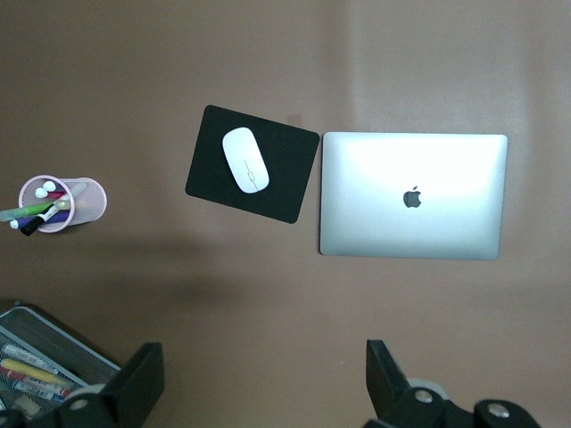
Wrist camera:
Give me the depth of pixel (202, 324). A rough figure will do. Reply in plain English.
The photo places pixel (202, 324) at a depth of 25 inches.
Compute the depth of the laptop at (413, 195) in camera coordinates. A rough figure will do. Reply in plain English.
From where the picture was taken, the laptop at (413, 195) is about 23 inches away.
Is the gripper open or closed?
The gripper is open.
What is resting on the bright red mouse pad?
The mouse pad is black; a white mouse rests on it.
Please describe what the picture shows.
The picture shows a brown surface viewed from above, holding a closed laptop, a mouse on a dark pad, a holder containing pens, and a dark container of writing instruments, with parts of a black gripper at the lower edge.
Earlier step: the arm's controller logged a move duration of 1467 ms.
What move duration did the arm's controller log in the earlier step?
The logged move duration was 1467 ms.
Please report the distance between the lens and pixel (530, 71). A rough figure will do. Reply in plain English.
The distance from the camera to pixel (530, 71) is 22 inches.
Depth reading at pixel (218, 317)? A rough figure will do. Reply in plain English.
Along the camera's viewing axis, pixel (218, 317) is 25 inches out.
